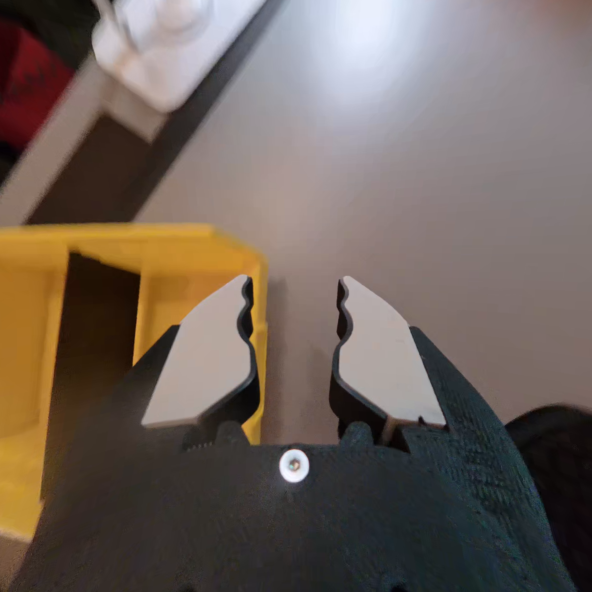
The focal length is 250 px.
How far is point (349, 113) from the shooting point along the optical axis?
256 mm

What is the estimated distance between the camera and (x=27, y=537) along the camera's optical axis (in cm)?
16.4

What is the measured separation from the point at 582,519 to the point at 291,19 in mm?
524

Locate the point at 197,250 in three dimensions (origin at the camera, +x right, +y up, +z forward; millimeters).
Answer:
(-75, 35, 190)

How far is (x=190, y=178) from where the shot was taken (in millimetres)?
283

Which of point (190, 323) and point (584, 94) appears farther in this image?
point (584, 94)

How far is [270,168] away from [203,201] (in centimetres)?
8.3

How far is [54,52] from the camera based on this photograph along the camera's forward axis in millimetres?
1278

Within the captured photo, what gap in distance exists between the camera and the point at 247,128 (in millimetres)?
276

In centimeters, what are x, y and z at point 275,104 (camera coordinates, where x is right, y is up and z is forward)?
(-2.3, 21.0, 27.2)

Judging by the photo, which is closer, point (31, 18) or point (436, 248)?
point (436, 248)

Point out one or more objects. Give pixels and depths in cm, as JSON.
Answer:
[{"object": "yellow bin", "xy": [128, 243], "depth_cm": 18.4}]

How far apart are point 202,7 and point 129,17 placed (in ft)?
0.34

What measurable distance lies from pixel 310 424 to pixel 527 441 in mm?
170

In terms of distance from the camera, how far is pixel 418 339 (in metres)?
0.09

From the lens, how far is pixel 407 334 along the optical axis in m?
0.09

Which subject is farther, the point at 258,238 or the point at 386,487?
the point at 258,238

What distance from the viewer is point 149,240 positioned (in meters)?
0.17
